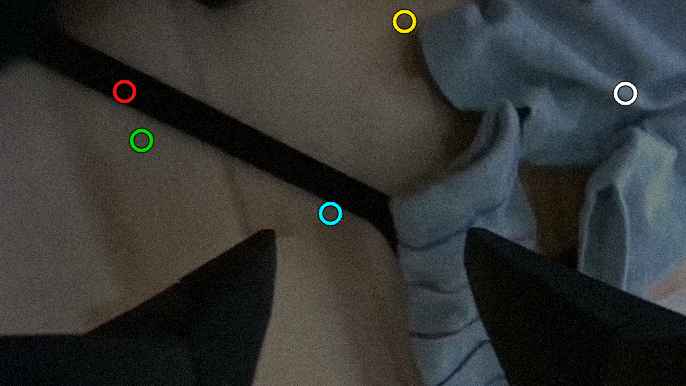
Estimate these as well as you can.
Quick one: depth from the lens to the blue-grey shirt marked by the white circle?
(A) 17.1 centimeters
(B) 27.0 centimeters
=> (A) 17.1 centimeters
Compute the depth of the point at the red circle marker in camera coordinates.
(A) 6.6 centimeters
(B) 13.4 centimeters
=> (B) 13.4 centimeters
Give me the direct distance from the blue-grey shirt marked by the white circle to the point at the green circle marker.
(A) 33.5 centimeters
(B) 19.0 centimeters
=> (B) 19.0 centimeters
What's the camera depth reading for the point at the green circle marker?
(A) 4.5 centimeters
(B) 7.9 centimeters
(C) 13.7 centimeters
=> (C) 13.7 centimeters
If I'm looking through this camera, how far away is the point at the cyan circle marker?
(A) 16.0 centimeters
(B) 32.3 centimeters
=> (A) 16.0 centimeters
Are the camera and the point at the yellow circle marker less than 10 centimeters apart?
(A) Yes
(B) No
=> (B) No
